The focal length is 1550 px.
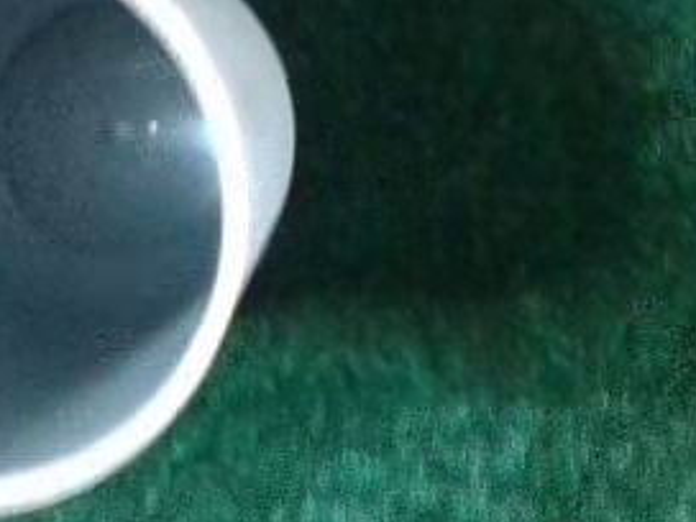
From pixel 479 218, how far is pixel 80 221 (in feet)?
0.243

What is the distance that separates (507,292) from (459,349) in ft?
0.045

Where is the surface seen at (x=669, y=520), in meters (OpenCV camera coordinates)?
(0.059, 0.048, 0.295)

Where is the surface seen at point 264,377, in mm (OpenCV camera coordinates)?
(-16, 22, 294)

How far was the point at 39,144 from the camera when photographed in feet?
0.941

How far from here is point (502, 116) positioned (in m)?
0.283

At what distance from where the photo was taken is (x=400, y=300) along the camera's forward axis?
290 mm

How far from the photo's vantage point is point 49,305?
0.894 feet

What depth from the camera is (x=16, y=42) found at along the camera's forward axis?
0.283 m

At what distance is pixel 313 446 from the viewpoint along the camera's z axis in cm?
29.6

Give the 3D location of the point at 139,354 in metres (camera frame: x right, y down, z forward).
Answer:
(-0.031, 0.014, 0.233)

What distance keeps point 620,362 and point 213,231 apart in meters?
0.079

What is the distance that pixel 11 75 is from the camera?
0.285 m

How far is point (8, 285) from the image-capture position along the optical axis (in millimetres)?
273

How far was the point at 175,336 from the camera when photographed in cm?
23.0

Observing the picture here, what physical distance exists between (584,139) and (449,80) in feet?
0.087

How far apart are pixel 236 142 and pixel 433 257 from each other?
0.109m

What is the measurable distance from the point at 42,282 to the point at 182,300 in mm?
29
